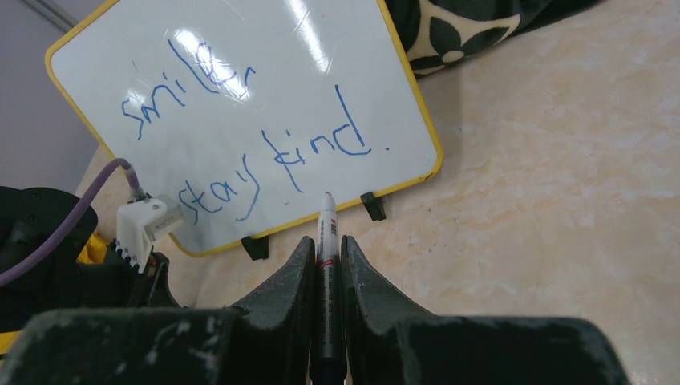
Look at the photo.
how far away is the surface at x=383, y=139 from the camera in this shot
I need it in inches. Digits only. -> 13.0
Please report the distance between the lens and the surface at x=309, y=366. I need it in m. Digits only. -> 0.094
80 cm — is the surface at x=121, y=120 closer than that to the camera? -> yes
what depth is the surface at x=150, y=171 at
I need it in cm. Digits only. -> 40.2
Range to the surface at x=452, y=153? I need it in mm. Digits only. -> 374
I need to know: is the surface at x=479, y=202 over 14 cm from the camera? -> yes
